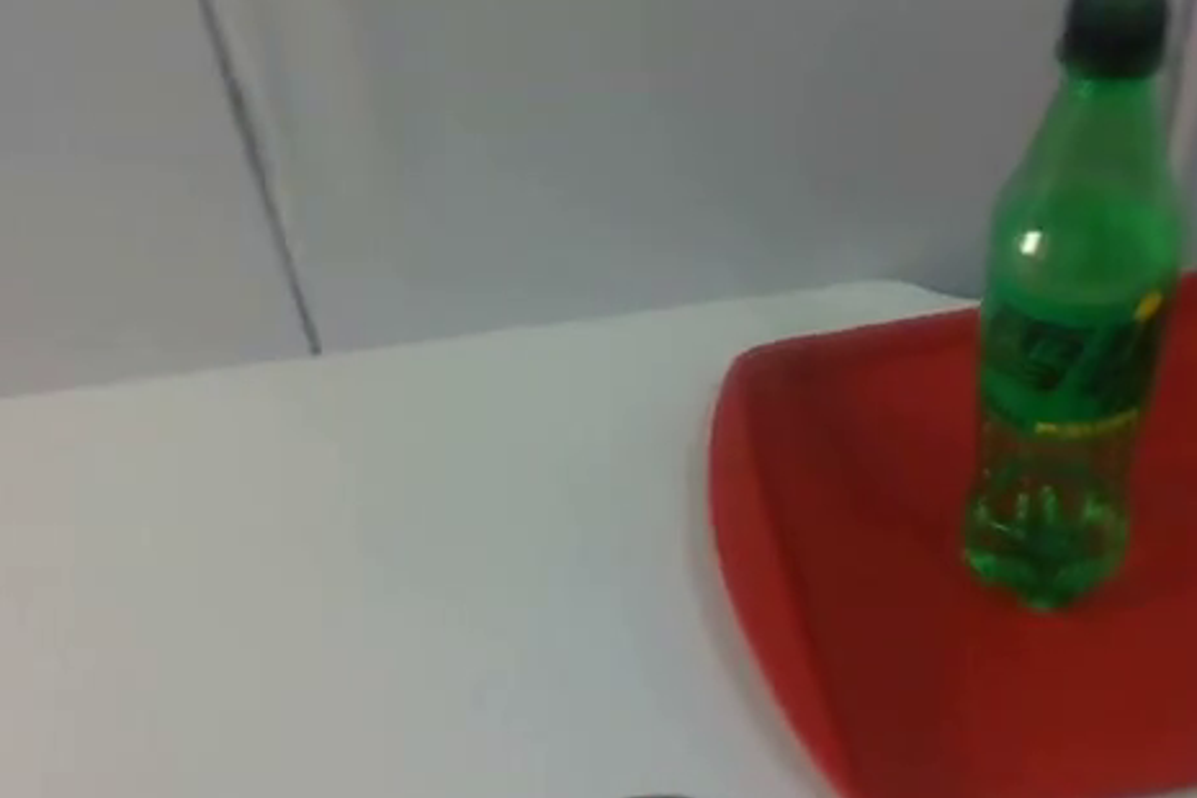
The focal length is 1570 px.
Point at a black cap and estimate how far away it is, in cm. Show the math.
Position in the image: (1113, 37)
Edge pixels: (1065, 20), (1165, 34)
Size in pixels = sqrt((1165 - 1065)^2 + (34 - 20)^2) = 101 px
Real size ≈ 2.7 cm
Depth = focal length * real size / size in pixels = 1570 * 2.7 / 101 = 42.0 cm
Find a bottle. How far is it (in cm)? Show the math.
Position in the image: (1090, 217)
Edge pixels: (987, 282), (1169, 303)
Size in pixels = sqrt((1169 - 987)^2 + (303 - 282)^2) = 183 px
Real size ≈ 5.6 cm
Depth = focal length * real size / size in pixels = 1570 * 5.6 / 183 = 48.0 cm
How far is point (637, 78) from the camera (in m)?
0.649
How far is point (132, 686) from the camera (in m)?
0.596
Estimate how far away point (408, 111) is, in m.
0.640
